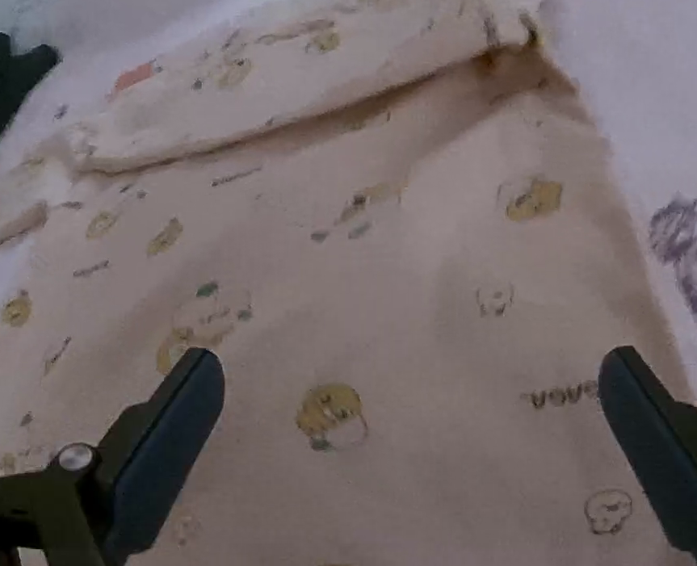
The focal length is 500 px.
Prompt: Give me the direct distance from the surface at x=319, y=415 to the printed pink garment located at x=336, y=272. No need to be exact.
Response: Estimated: 0.05 m.

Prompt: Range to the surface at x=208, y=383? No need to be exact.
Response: The depth is 0.11 m.

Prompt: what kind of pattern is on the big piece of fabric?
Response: it has small cartoon-like drawings and bits of lettering scattered over it.

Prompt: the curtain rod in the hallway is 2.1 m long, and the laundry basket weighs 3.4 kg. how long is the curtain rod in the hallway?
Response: 2.1 m

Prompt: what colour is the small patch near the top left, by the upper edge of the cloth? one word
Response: orange

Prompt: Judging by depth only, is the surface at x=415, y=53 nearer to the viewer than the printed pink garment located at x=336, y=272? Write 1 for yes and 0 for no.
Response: 0

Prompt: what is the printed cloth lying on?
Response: a pale, whitish surface

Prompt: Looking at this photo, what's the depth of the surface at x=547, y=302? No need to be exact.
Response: Looks like 0.14 m.

